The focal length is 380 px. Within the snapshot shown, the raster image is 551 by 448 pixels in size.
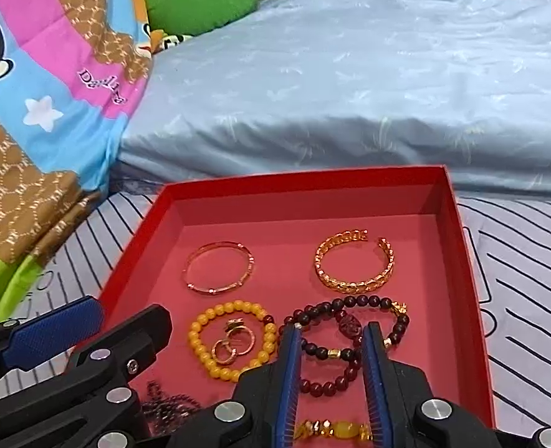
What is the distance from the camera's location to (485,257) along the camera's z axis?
0.834ft

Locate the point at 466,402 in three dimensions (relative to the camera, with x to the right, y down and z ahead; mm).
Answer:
(101, 97, 174)

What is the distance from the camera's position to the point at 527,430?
15.5 centimetres

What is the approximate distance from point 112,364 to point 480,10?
0.925m

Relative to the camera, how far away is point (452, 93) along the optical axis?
39.5cm

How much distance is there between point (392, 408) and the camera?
0.075m

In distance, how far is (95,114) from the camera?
0.523m

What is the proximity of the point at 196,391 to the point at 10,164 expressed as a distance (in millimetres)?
399

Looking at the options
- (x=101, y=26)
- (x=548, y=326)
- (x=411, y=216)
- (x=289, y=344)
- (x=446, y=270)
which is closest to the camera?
(x=289, y=344)

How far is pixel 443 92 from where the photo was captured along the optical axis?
402 millimetres

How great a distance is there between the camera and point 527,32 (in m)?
0.563

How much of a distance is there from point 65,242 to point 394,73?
1.553ft

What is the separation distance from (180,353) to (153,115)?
1.215ft

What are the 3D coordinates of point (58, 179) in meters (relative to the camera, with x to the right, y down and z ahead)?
(-0.278, -0.058, 0.433)

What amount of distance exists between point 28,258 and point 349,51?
1.756 ft

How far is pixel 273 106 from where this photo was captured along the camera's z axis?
44.7 cm

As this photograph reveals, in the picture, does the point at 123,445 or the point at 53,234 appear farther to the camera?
the point at 53,234

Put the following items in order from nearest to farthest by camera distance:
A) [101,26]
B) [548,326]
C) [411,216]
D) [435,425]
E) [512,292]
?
[435,425], [548,326], [512,292], [411,216], [101,26]

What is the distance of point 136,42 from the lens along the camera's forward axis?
0.719 meters

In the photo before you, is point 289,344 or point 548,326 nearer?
point 289,344

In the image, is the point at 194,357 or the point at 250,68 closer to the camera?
the point at 194,357

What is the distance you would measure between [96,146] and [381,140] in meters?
0.369

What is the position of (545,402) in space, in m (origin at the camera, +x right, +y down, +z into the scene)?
(0.151, 0.102, 0.162)
